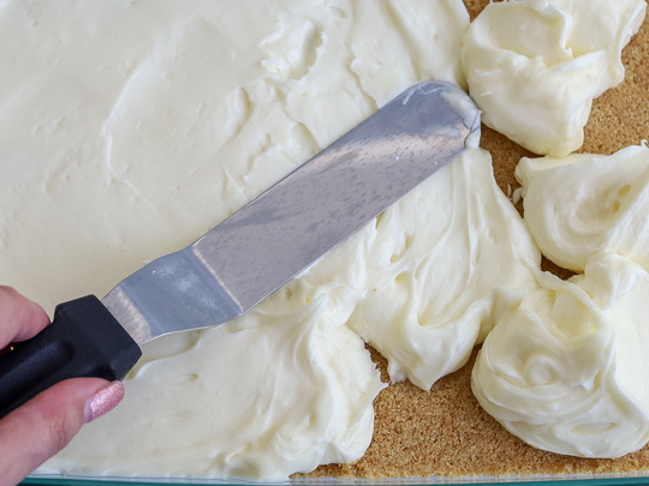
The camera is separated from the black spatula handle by 0.325 metres.
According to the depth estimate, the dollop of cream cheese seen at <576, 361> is 0.372 metres from the camera.
